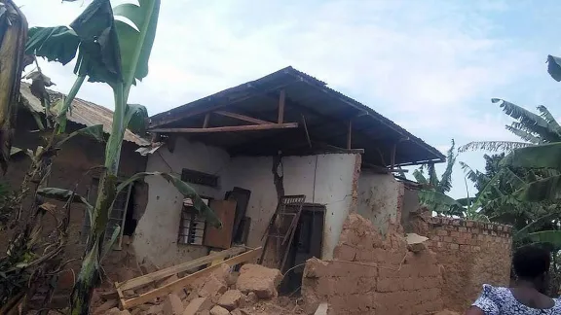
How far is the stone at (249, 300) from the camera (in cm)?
652.0
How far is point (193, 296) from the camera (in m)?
6.742
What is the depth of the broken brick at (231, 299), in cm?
636.7
